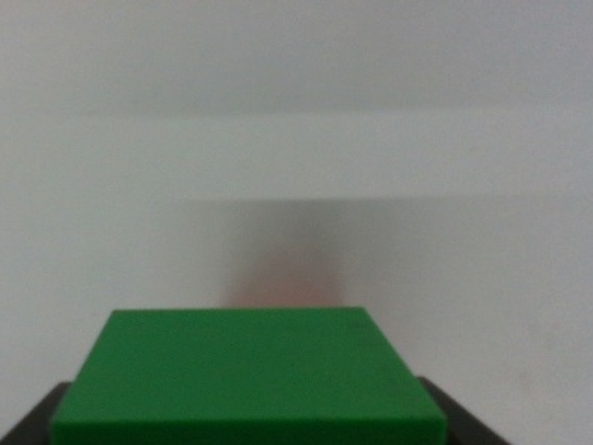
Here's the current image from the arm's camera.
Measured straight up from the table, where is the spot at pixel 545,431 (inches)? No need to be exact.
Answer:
0 inches.
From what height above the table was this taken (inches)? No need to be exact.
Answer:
10 inches.
